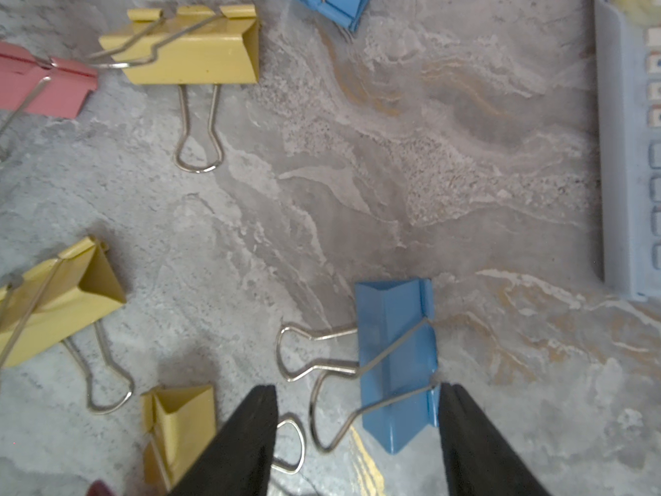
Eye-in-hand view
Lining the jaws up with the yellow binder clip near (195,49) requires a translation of 6.2 centimetres to the left and 8.3 centimetres up.
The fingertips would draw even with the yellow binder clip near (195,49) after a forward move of 7.3 centimetres.
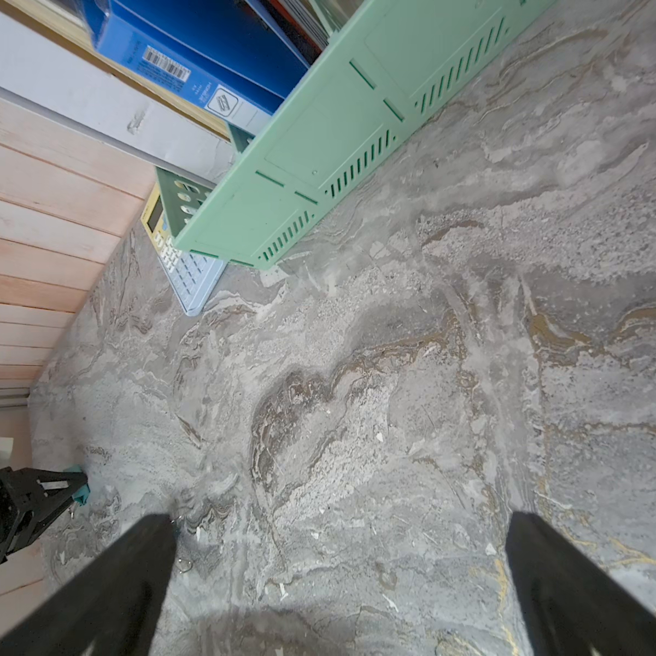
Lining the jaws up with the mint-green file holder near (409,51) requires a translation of 3.4 centimetres to the right and 12.2 centimetres up.
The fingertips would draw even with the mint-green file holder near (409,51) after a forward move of 17.5 centimetres.
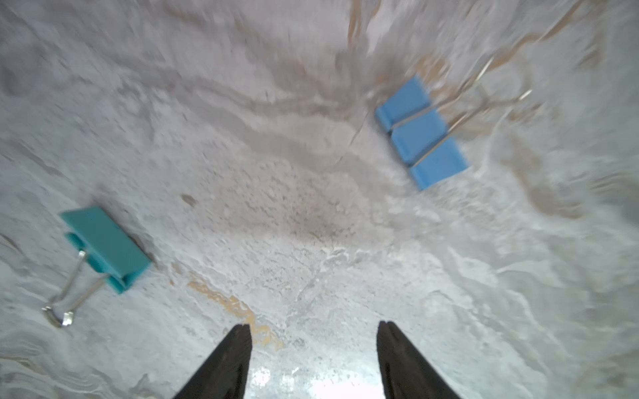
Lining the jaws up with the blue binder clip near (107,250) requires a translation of 12.3 centimetres to the left and 0.5 centimetres up.
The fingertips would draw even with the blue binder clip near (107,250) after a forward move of 4.5 centimetres.
